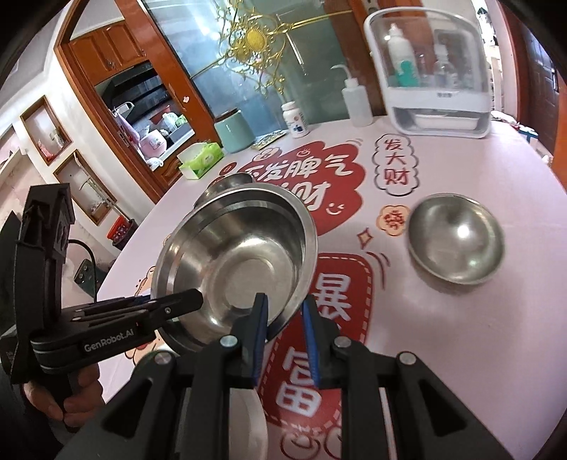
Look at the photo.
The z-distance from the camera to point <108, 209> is 131 centimeters.
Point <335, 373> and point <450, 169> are 38 centimeters apart.
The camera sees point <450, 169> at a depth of 27 centimeters.
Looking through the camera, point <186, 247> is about 20 centimeters away.
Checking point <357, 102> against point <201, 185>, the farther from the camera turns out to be point <201, 185>.
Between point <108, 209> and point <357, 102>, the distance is 183 centimeters.
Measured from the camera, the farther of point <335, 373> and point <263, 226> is point <263, 226>.
